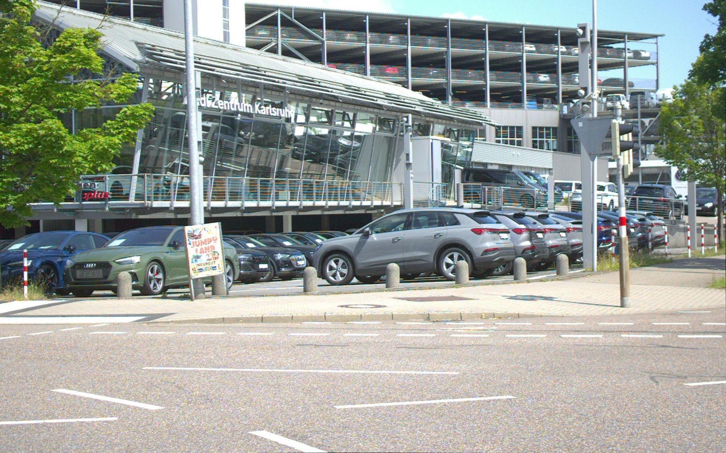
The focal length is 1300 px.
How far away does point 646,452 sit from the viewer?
8.23 meters

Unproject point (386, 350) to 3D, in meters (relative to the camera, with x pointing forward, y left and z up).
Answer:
(14.91, -0.29, -1.48)

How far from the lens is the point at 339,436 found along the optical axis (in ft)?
29.6

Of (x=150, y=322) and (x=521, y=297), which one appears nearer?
(x=150, y=322)

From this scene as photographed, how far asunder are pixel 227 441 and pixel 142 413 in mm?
1600

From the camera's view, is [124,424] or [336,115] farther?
[336,115]

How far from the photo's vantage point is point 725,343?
49.8ft

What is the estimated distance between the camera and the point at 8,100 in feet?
73.9

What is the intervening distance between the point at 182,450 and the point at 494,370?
16.2 feet

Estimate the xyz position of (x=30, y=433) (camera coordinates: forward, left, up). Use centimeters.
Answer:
(937, 239, -152)

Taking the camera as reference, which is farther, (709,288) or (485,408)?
(709,288)

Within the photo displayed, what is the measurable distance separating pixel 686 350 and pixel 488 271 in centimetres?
1464

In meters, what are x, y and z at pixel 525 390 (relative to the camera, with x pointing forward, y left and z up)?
(11.28, -1.44, -1.46)

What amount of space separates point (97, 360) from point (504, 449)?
695 cm

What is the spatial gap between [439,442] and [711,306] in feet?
45.3

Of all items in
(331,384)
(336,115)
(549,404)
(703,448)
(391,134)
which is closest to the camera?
(703,448)

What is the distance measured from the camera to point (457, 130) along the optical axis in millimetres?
71183

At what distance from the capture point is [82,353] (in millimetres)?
15083

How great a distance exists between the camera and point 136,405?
35.0 feet

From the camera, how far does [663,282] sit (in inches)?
1007

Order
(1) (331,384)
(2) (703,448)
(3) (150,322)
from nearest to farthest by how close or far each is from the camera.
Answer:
(2) (703,448)
(1) (331,384)
(3) (150,322)

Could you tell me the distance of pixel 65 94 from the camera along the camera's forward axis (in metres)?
23.8

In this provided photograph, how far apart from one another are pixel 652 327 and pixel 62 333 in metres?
8.08
